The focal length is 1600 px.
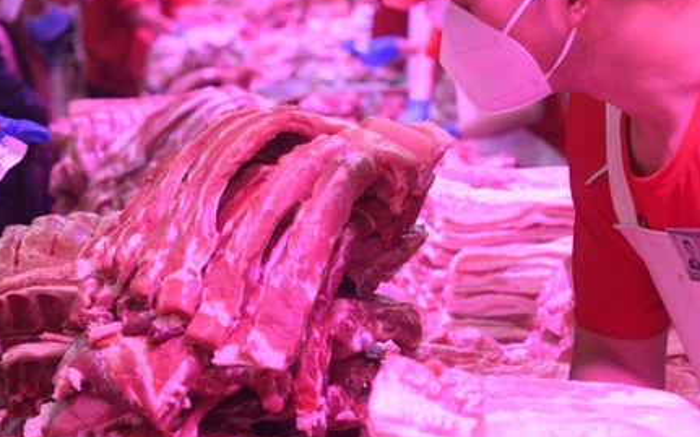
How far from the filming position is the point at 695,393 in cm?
290

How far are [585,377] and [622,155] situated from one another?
38 cm

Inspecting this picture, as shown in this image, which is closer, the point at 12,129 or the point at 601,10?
the point at 601,10

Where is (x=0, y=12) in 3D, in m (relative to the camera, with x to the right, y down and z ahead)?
(-1.44, -0.85, 6.51)

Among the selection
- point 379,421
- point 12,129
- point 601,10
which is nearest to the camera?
point 379,421

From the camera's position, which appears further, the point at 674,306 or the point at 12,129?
the point at 12,129

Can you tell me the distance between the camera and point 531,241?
3.87 m

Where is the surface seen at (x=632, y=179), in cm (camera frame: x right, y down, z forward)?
(40, -6, 235)

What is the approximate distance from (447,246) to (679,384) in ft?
3.35

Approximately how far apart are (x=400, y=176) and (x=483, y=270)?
1.34m

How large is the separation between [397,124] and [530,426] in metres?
1.03

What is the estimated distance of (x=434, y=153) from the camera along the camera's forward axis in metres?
2.52

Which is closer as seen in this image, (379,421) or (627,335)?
(379,421)

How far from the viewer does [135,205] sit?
8.27 feet

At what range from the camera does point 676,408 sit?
1.74 meters

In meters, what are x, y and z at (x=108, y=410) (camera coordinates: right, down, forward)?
(-0.34, 0.27, 2.27)

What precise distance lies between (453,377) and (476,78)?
72 centimetres

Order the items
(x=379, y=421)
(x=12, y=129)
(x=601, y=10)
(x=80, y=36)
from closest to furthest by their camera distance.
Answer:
(x=379, y=421) → (x=601, y=10) → (x=12, y=129) → (x=80, y=36)

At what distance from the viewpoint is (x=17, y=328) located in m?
2.55

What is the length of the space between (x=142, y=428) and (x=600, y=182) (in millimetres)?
782

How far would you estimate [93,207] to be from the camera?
4.29 meters

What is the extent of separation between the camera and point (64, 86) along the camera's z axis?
31.0ft

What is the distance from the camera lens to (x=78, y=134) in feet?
15.5
